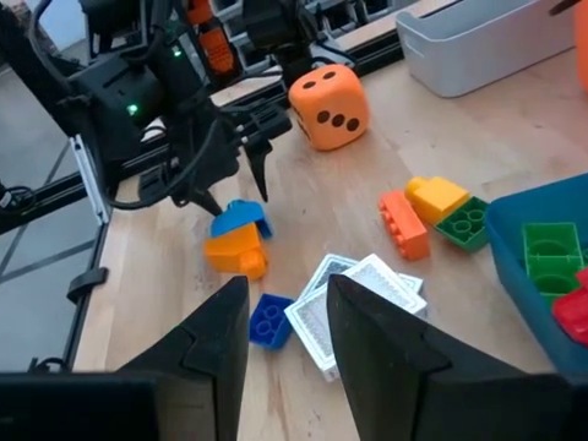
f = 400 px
Suppose the image were accidentally flipped horizontally. Would the blue brick at <268, 324> then show up to the left or right of the yellow brick at <437, 196>? -> Right.
Is the claim 'the yellow brick at <437, 196> is not on the left side of the photo' correct? -> Yes.
